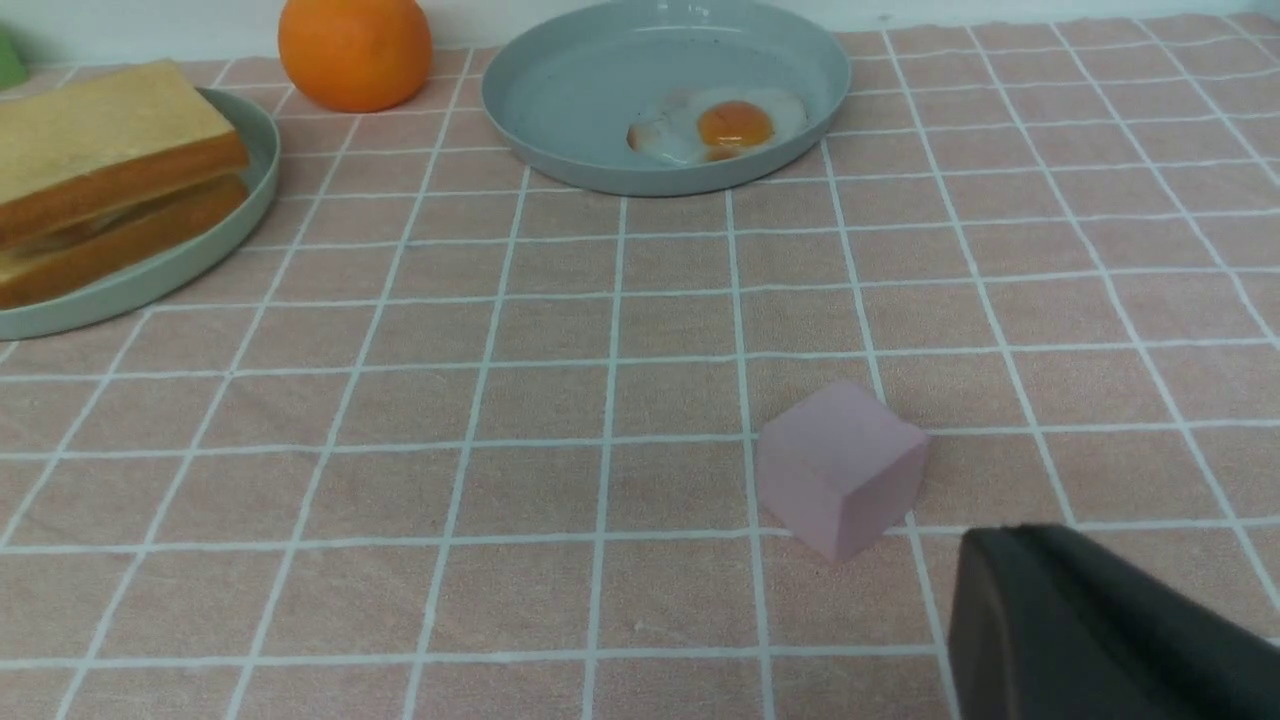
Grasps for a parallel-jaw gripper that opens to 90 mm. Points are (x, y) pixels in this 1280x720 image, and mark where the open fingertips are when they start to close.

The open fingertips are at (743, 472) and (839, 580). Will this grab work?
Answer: Yes

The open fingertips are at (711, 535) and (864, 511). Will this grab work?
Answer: No

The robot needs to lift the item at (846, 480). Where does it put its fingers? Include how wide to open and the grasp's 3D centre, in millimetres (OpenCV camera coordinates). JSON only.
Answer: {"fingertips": [[717, 507], [953, 478]], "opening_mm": 74, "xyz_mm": [54, 36, 279]}

